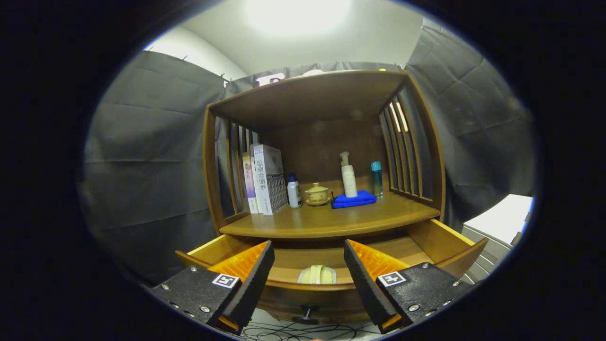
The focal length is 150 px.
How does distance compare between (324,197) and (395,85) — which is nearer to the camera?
(395,85)

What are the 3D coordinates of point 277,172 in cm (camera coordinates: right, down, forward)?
(-10.8, -1.8, 54.9)

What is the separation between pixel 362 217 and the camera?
33.9 cm

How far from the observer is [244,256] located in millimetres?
107

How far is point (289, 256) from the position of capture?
354 millimetres

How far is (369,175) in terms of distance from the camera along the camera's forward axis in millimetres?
606

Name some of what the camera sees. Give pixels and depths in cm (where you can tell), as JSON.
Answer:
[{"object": "pulled-out drawer", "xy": [454, 246]}, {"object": "folded blue cloth", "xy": [354, 199], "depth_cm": 45.8}, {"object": "saucer", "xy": [317, 202], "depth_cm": 51.4}, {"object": "slim blue bottle", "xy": [376, 179], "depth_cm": 51.1}, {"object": "white pump bottle", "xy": [349, 176], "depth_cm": 53.4}, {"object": "dark cap", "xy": [292, 177], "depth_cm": 53.0}]

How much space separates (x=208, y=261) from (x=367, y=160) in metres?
0.662

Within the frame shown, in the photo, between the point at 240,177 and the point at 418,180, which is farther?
the point at 240,177

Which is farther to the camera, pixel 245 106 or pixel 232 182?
pixel 232 182

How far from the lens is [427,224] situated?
255 millimetres

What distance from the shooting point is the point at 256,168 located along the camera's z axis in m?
0.462

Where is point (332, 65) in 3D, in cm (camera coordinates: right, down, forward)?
(22.2, -112.6, 100.6)

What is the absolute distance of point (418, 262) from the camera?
8.31 inches

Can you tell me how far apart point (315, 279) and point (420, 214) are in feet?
0.847

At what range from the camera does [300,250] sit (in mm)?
388

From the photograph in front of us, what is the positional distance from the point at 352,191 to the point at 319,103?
35.7cm

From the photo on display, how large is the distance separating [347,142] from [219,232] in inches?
23.05
